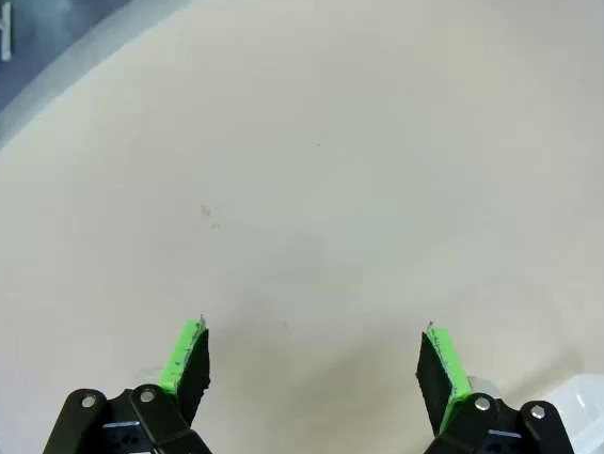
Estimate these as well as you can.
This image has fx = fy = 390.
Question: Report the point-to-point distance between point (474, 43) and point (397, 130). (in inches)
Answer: 3.9

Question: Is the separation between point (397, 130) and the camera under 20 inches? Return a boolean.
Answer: true

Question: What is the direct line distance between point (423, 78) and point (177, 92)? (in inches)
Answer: 7.0

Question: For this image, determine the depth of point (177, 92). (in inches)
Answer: 10.6

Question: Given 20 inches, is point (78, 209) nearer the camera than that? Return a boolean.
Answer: true

